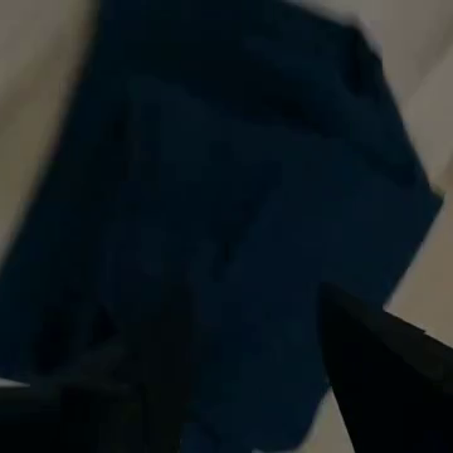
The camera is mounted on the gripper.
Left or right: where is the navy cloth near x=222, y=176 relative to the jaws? left
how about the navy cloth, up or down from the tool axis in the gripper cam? up
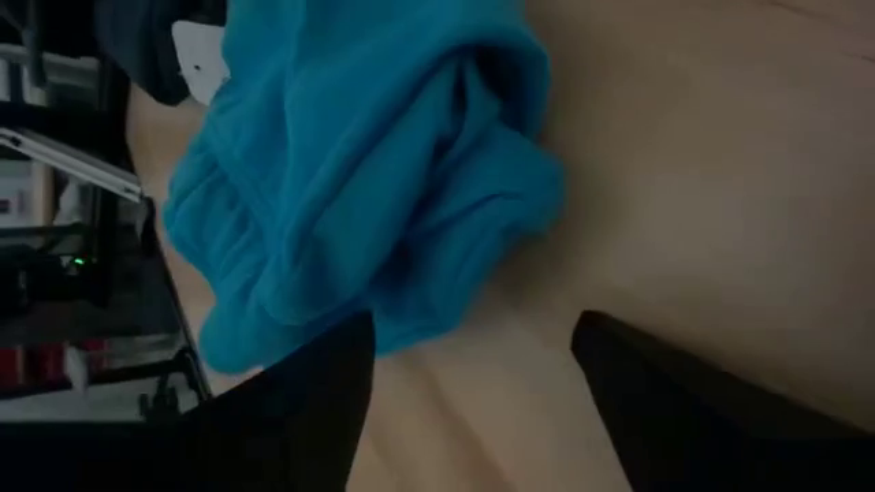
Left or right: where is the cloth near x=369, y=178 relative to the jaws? left
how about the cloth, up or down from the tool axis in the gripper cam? up
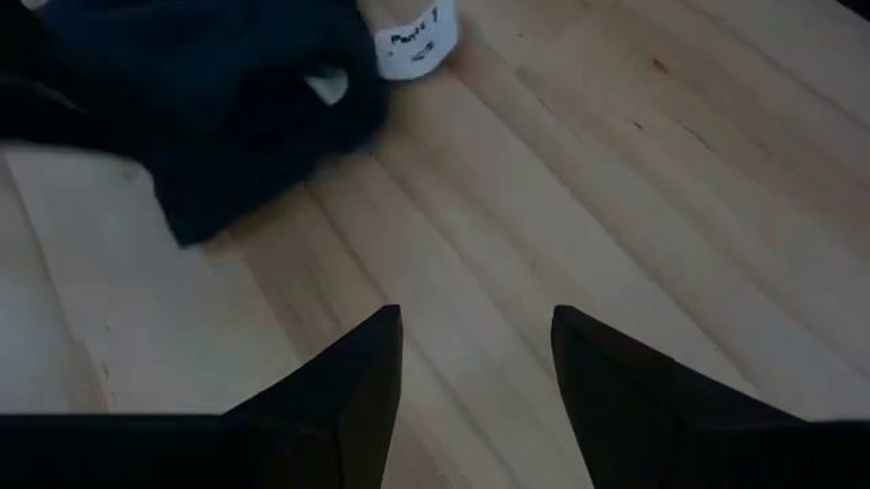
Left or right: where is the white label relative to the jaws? left
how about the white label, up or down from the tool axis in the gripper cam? up
